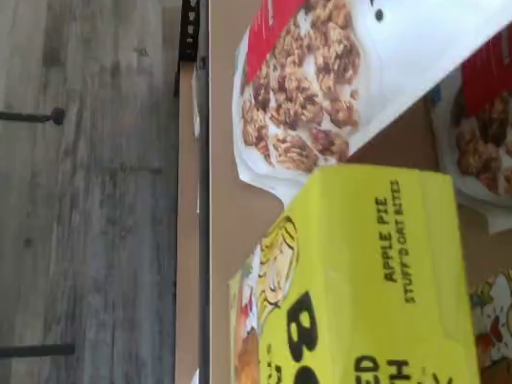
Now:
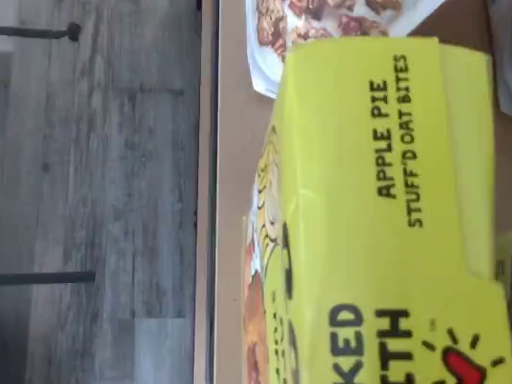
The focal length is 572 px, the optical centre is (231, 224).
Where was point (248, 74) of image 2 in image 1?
[235, 167]
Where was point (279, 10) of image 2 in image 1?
[262, 120]
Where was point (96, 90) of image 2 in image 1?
[79, 169]
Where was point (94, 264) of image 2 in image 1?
[74, 336]
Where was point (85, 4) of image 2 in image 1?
[69, 90]
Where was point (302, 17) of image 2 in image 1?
[281, 127]
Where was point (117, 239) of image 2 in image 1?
[97, 311]
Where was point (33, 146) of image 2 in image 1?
[17, 222]
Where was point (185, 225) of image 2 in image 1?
[164, 296]
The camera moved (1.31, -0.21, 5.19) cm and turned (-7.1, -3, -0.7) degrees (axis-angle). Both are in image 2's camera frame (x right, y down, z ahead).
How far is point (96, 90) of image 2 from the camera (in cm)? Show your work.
In image 1: (79, 169)
Lens distortion: small
With the camera's turn undone = (79, 169) rotated by (7.1, 3, 0.7) degrees = (109, 96)
Shift in x = 109 − 96 = 13 px
Pixels from centre = 109 − 231 = -122 px
Depth = (focal length × move right − pixels from centre × move ahead) ÷ shift = (572 × 1.31 − (-122) × 5.19) ÷ 13 = (749.32 − (-633.18)) ÷ 13 = 1382.5 ÷ 13 = 106.3 cm
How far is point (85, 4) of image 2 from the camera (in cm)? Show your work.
In image 1: (69, 90)
Lens distortion: small
With the camera's turn undone = (69, 90) rotated by (7.1, 3, 0.7) degrees = (98, 13)
Shift in x = 98 − 85 = 13 px
Pixels from centre = 98 − 231 = -133 px
Depth = (focal length × move right − pixels from centre × move ahead) ÷ shift = (572 × 1.31 − (-133) × 5.19) ÷ 13 = (749.32 − (-690.27)) ÷ 13 = 1439.59 ÷ 13 = 110.7 cm
